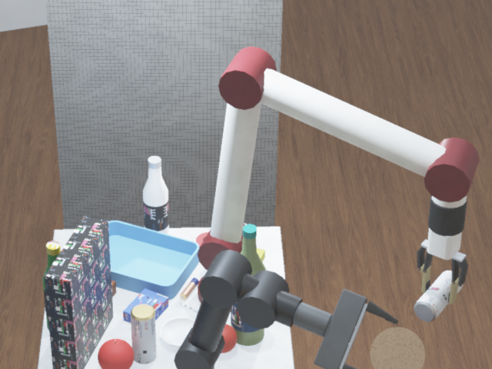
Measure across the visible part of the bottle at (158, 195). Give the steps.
True span ≈ 5.9 cm
Edge pixels: (143, 195), (167, 195)
Span in the image = 167 − 143 = 24 px
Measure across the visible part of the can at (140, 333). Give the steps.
True span ≈ 5.1 cm
Edge pixels: (132, 334), (155, 333)
Span in the image = √((155 − 132)² + (334 − 333)²) = 23 px
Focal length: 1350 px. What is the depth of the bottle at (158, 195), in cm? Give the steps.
Distance = focal length × true span / span in the image = 1350 × 5.9 / 24 = 331.9 cm
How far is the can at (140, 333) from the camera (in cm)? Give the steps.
Distance = focal length × true span / span in the image = 1350 × 5.1 / 23 = 299.3 cm
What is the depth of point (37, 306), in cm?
446.5
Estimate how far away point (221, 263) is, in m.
2.592
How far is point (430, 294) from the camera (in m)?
2.892
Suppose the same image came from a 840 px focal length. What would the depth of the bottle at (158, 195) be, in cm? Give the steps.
Distance = focal length × true span / span in the image = 840 × 5.9 / 24 = 206.5 cm
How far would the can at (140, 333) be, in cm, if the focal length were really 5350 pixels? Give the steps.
Distance = focal length × true span / span in the image = 5350 × 5.1 / 23 = 1186.3 cm
